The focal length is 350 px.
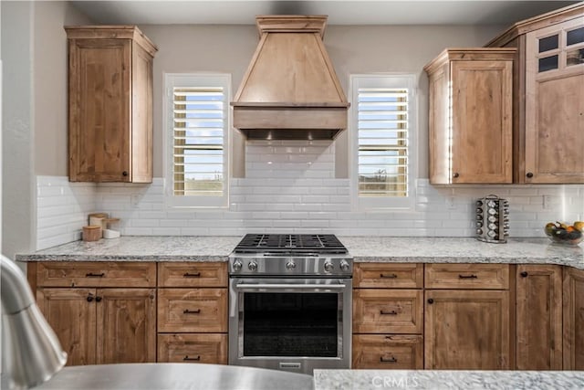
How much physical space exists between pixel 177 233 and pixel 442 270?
2126mm

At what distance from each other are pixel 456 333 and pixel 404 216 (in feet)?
3.46

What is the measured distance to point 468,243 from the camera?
273 cm

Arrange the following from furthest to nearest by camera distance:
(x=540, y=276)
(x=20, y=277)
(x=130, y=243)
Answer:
1. (x=130, y=243)
2. (x=540, y=276)
3. (x=20, y=277)

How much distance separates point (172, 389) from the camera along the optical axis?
83 cm

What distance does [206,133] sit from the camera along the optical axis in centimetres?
305

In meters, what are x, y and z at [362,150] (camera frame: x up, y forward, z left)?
(0.39, 3.04, -0.62)

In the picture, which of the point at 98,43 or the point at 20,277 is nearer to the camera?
the point at 20,277

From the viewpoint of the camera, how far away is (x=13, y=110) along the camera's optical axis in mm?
2277

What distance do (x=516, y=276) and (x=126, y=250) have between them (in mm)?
2583

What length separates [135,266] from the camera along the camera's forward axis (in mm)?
2264

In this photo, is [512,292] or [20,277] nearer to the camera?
[20,277]

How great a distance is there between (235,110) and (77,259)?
1412mm

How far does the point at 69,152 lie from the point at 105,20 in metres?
1.20

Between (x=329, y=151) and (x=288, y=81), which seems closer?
(x=288, y=81)

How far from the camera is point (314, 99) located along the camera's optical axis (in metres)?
2.44

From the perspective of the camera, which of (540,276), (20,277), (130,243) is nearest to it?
(20,277)

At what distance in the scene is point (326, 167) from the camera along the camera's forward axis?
9.95ft

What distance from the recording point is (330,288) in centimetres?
220

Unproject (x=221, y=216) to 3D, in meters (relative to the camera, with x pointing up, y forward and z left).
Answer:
(-0.18, 3.04, 0.62)

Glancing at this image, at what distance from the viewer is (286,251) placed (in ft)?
7.55

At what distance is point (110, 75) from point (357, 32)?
79.9 inches

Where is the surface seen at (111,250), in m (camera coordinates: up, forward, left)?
(-0.38, 2.39, 1.23)
